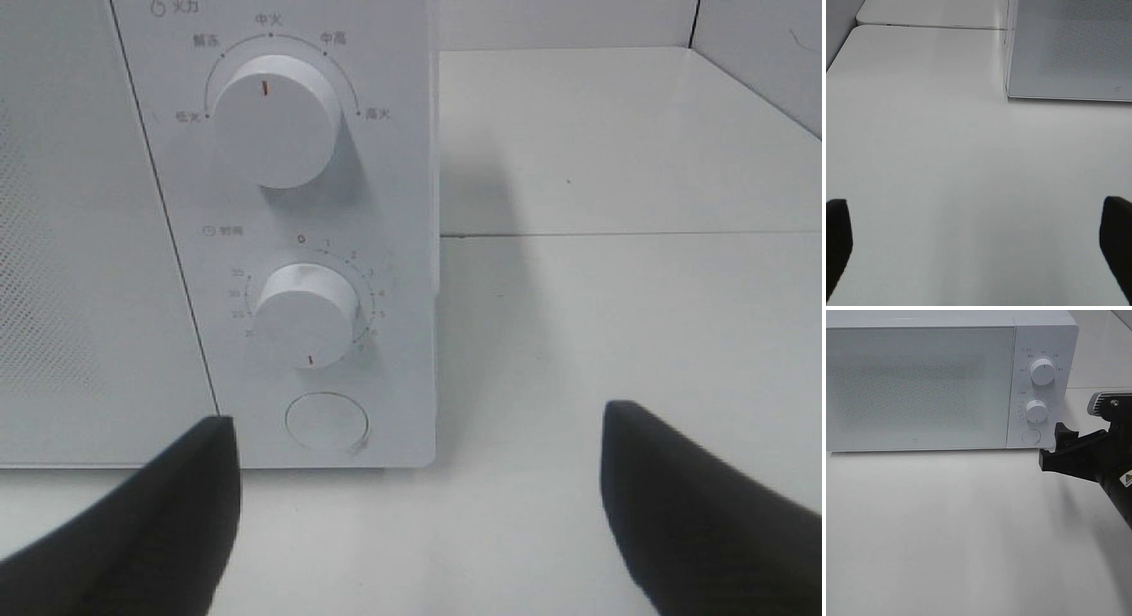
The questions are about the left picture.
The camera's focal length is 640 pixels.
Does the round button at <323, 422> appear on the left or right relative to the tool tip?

left

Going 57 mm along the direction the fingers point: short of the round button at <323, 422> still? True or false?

true

